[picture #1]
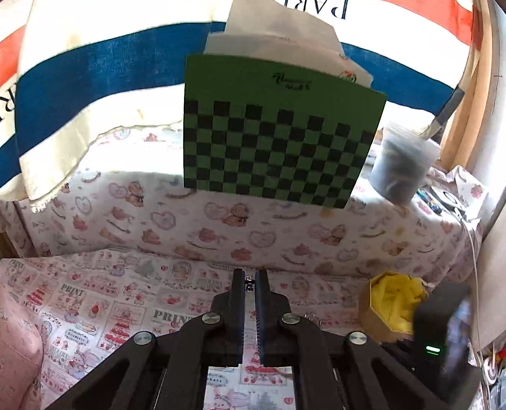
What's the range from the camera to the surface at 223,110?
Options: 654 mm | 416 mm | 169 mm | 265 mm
169 mm
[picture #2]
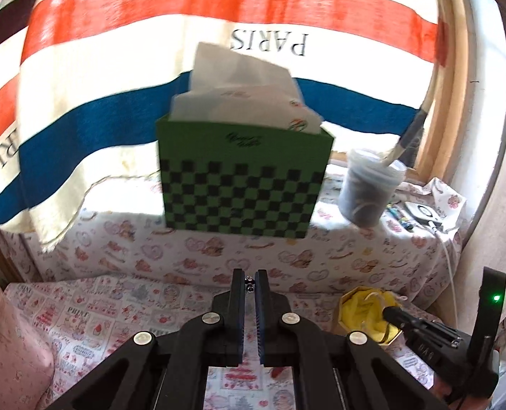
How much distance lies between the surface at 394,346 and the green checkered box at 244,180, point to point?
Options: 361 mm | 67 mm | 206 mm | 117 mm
361 mm
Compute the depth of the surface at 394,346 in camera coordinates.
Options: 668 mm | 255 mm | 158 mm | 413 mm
255 mm
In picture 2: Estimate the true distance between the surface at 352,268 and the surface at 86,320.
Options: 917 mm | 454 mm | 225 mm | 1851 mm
454 mm
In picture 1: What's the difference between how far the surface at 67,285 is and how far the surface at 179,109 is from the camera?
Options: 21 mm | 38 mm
38 mm
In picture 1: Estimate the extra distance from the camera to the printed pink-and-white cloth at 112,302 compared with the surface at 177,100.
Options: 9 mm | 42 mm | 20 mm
42 mm
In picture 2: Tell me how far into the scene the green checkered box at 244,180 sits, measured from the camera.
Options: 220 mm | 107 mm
220 mm
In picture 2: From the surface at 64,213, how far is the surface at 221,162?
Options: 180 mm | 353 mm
180 mm
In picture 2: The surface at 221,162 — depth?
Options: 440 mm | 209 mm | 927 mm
209 mm
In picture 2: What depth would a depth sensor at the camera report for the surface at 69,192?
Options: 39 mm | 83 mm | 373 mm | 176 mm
176 mm
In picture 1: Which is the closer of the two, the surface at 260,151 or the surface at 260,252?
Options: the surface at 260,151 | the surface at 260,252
the surface at 260,151
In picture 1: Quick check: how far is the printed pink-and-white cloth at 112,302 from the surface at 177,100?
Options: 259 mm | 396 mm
259 mm
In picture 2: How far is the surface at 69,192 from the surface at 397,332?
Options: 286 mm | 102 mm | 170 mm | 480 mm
480 mm
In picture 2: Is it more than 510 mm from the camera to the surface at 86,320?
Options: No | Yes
No
